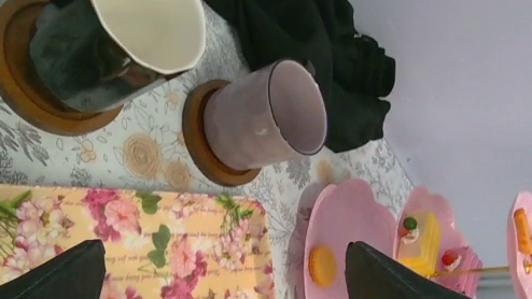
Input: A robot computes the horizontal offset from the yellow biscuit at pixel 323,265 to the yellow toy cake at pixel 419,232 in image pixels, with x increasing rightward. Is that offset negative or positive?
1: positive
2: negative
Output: 1
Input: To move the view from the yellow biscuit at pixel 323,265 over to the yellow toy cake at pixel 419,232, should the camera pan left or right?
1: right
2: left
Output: 1
